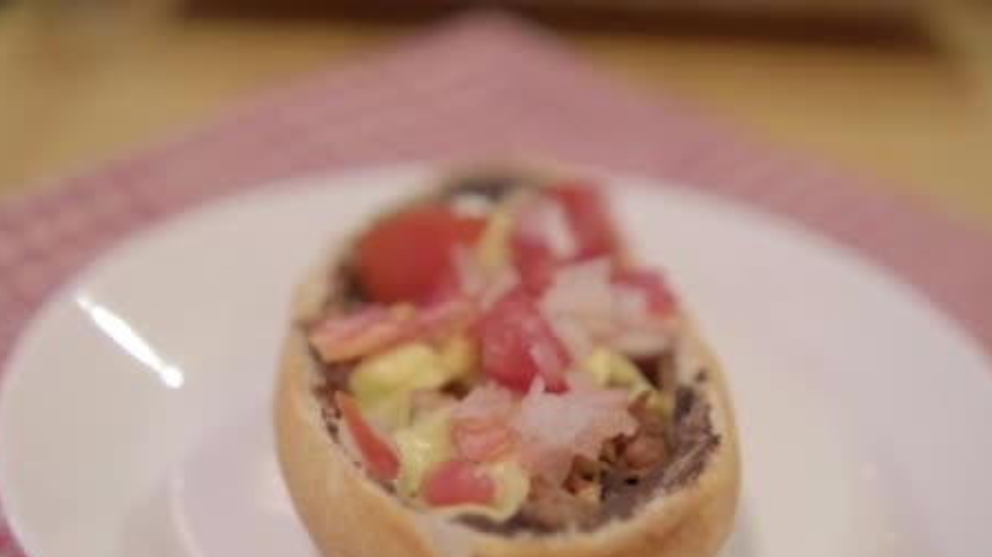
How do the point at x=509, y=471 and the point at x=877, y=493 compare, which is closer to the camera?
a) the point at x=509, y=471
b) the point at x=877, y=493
a
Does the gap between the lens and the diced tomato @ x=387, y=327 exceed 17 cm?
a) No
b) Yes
b
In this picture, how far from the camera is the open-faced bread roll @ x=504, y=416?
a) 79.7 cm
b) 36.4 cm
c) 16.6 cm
b
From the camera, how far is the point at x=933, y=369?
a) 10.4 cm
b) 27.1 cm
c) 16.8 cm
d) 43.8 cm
d
